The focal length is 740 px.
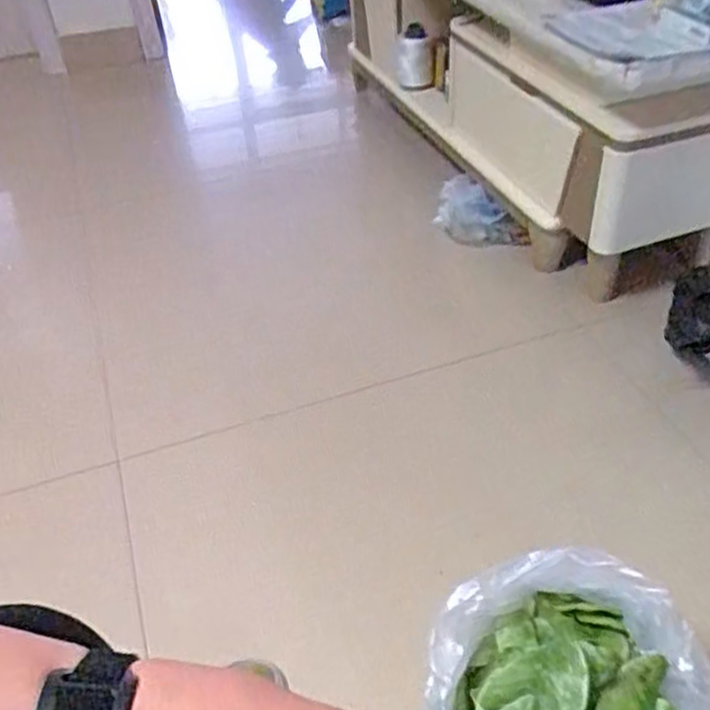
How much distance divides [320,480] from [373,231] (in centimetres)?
70.1

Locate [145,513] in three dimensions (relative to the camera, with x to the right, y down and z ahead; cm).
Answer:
(-34.9, 26.6, 124.7)

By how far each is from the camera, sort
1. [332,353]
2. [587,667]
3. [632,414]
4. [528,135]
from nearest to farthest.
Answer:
[587,667] → [632,414] → [528,135] → [332,353]

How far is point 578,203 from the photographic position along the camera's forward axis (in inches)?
48.66

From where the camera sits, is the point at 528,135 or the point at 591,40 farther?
the point at 528,135

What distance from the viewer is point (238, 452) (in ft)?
4.083

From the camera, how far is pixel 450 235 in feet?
4.972

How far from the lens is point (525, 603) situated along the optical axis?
0.738 m

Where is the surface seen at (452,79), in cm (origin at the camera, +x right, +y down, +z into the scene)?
(20.4, -57.0, 154.6)

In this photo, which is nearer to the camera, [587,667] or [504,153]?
[587,667]

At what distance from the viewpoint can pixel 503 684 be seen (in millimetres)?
646

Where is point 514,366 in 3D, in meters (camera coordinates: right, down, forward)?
(0.275, 0.020, 1.264)

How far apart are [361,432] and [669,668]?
0.690m

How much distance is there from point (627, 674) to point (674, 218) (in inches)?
31.62

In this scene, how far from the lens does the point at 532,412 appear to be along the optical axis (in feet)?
4.099

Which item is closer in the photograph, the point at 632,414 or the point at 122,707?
the point at 122,707

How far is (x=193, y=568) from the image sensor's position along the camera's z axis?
4.198 feet

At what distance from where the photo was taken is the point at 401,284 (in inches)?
64.76

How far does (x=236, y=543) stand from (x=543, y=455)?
550mm

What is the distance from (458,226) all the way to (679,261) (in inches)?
17.15

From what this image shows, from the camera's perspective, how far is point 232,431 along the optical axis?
1.218 m

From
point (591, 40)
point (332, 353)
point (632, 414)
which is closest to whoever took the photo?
point (591, 40)
